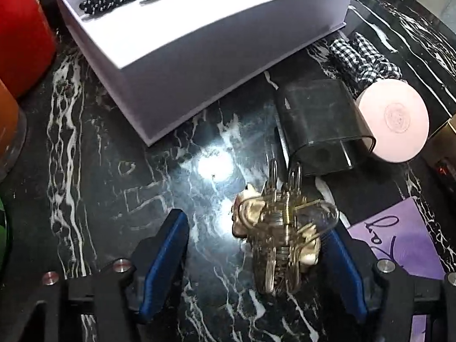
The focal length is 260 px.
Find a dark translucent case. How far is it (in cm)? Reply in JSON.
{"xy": [319, 124], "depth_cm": 11.8}
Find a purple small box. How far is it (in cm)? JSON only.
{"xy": [407, 241], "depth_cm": 10.9}
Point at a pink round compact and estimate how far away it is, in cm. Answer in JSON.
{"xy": [395, 124], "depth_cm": 13.3}
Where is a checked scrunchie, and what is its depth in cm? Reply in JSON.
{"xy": [361, 61], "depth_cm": 17.2}
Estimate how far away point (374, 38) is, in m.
0.232
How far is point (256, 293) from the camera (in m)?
0.109
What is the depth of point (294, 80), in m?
0.185
